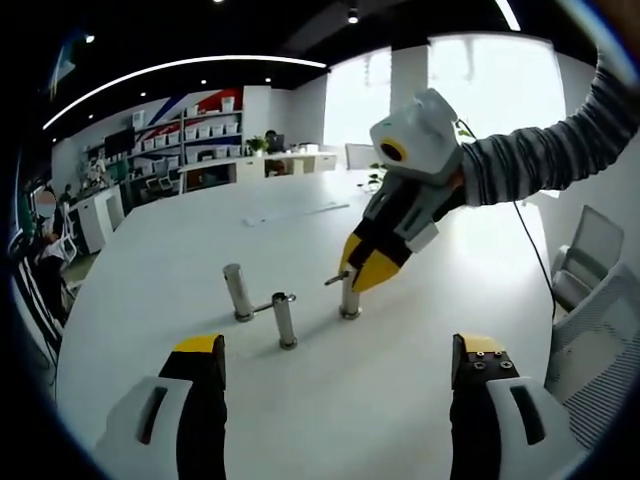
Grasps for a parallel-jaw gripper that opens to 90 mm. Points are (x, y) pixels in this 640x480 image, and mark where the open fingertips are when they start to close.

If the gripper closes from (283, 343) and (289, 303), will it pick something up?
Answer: Yes

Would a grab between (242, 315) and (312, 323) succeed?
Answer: Yes

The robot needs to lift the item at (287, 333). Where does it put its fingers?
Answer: [[248, 305], [308, 337]]

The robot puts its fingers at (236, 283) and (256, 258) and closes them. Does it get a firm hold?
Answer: No

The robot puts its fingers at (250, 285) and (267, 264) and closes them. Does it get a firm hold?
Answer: No

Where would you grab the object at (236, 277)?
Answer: [[219, 297], [255, 287]]

